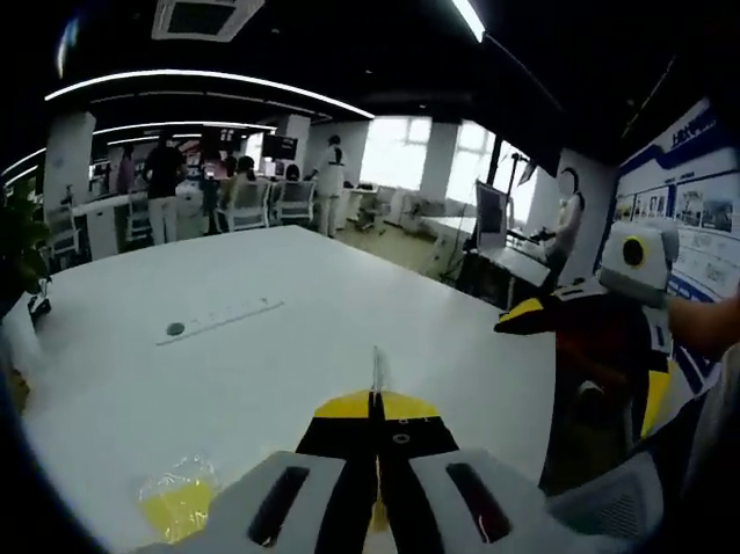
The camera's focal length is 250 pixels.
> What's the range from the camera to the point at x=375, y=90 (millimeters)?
3714 millimeters
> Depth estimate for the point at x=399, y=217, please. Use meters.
4.898 meters
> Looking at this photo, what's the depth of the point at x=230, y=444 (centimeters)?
20.1 centimeters
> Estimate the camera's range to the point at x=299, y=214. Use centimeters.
314.7 centimeters
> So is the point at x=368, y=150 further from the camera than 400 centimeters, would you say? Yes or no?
yes
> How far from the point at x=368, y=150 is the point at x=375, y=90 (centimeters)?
169.2 centimeters
